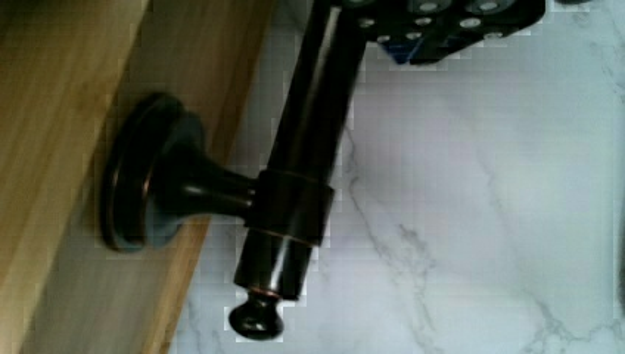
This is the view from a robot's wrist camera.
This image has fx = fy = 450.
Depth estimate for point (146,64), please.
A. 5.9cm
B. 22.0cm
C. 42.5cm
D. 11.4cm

D

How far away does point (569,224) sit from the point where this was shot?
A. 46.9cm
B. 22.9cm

B

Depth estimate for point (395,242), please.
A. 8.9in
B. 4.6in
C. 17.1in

A

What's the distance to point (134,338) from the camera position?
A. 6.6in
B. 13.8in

A

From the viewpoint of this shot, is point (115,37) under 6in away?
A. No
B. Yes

B

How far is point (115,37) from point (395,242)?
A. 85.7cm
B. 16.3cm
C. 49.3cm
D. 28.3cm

B

